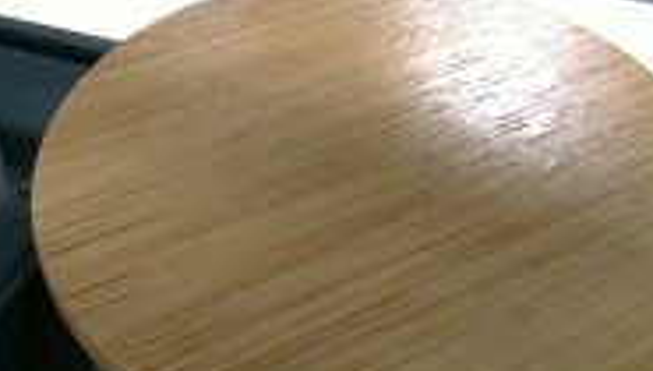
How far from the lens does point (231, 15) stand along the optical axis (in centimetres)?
8.2

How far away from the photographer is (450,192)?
0.06 metres

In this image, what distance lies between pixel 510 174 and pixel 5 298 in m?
0.04

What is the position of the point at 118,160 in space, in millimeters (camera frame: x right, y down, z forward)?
(-18, -2, 64)

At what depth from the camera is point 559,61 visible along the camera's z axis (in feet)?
0.26

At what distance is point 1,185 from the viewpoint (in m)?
0.10

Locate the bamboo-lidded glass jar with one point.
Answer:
(382,256)

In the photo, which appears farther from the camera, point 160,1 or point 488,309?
point 160,1

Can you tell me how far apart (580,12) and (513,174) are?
0.24 meters

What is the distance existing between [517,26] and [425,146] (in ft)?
0.08

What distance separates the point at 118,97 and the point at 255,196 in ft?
0.06

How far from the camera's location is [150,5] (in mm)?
275

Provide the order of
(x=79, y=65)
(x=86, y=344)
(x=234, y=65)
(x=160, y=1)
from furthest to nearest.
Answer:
(x=160, y=1)
(x=79, y=65)
(x=234, y=65)
(x=86, y=344)

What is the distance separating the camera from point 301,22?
0.08 meters

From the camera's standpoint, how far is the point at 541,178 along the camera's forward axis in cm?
6.5

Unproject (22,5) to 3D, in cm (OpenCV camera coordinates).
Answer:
(-11.2, -6.6, 27.4)

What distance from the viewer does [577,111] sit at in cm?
7.2

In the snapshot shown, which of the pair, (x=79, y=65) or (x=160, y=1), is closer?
(x=79, y=65)
